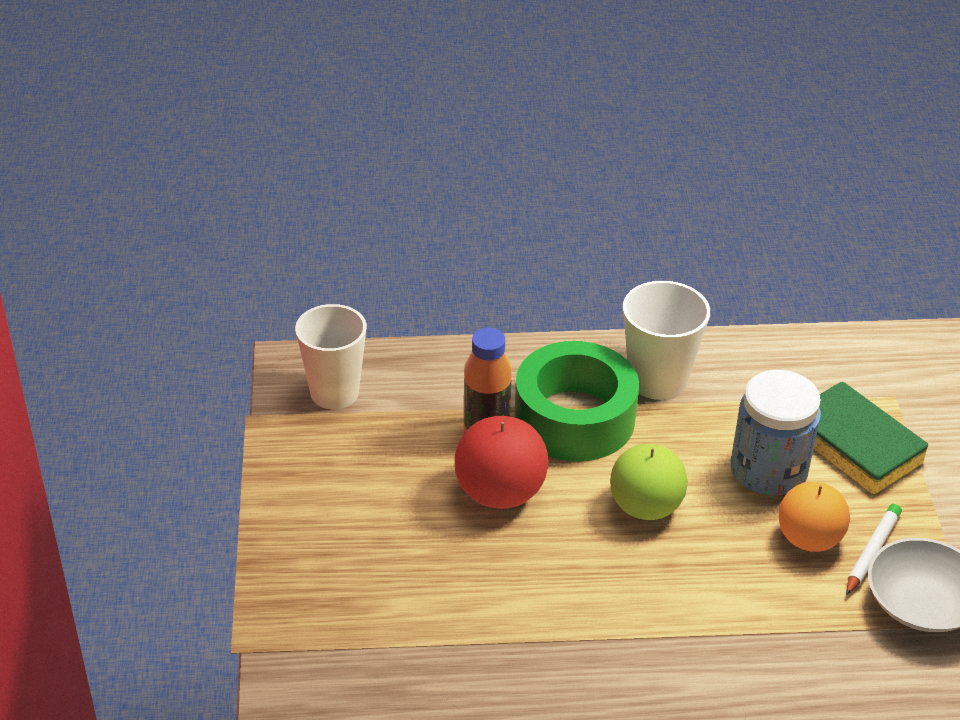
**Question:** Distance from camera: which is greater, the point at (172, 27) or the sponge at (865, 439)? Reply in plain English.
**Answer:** The point at (172, 27) lies farther out.

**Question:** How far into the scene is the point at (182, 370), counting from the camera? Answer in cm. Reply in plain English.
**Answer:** 277 centimeters, roughly.

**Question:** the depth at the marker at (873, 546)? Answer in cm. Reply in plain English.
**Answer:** Approximately 148 centimeters.

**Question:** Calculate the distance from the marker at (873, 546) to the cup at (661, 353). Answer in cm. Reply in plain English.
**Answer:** About 26 centimeters apart.

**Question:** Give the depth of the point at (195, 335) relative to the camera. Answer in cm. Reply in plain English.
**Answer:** 283 centimeters.

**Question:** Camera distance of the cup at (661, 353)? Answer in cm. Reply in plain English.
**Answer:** 158 centimeters, roughly.

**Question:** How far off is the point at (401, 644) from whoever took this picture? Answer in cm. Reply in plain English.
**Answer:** 141 centimeters or so.

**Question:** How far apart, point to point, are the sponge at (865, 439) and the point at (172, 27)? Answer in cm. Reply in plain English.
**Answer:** Close to 237 centimeters.

